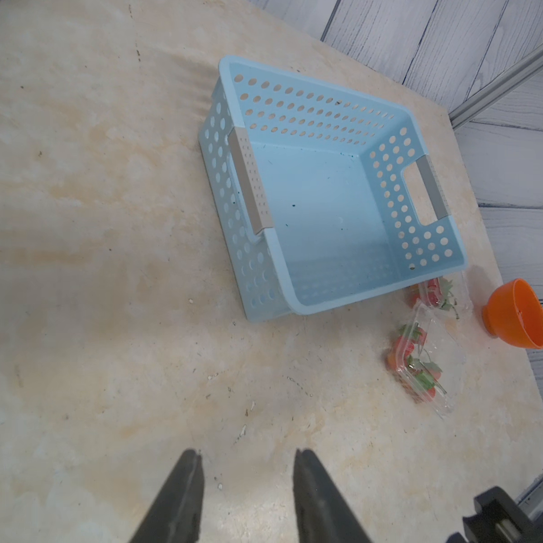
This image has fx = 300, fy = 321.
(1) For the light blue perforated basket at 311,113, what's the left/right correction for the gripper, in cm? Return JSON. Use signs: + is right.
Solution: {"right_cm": 8.6}
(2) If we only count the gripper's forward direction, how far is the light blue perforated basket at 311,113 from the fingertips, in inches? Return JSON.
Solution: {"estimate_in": 12.6}
